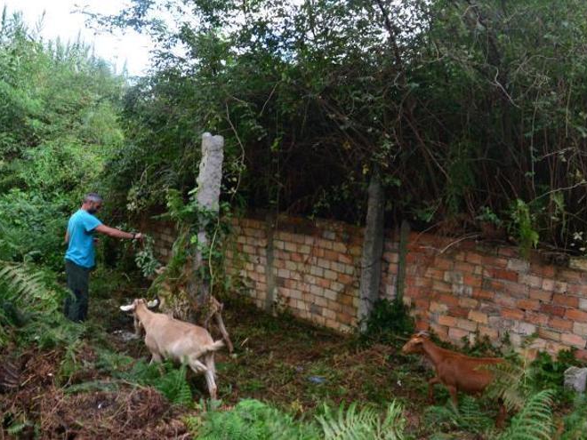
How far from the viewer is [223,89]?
696 cm

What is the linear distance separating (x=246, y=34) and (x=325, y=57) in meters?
1.04

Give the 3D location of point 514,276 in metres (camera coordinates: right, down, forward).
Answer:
(2.14, 0.55, 6.19)

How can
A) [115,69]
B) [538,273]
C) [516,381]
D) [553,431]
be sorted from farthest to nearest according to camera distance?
1. [115,69]
2. [538,273]
3. [516,381]
4. [553,431]

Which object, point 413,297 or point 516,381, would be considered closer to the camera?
point 516,381

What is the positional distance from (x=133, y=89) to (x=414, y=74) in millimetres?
4800

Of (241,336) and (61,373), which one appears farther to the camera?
(241,336)

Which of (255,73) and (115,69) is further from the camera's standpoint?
(115,69)

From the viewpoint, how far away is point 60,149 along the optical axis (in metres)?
13.6

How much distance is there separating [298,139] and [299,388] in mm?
3028

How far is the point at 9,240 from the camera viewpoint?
4.57m

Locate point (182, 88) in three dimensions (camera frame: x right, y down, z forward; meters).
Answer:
(-1.29, -1.53, 7.58)

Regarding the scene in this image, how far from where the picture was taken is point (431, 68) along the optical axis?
6.11 metres

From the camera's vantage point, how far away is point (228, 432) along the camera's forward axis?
11.8ft

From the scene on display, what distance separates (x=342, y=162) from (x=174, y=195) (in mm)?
2200

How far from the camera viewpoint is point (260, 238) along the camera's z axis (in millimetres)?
8939

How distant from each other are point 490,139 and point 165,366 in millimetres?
3741

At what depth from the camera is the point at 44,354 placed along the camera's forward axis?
180 inches

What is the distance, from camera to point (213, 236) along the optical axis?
20.6 feet

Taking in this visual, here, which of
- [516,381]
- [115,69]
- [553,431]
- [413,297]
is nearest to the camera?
[553,431]

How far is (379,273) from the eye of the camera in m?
7.41

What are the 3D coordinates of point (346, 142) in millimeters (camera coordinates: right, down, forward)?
(575, -839, 6991)

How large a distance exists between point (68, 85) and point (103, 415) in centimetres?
1470
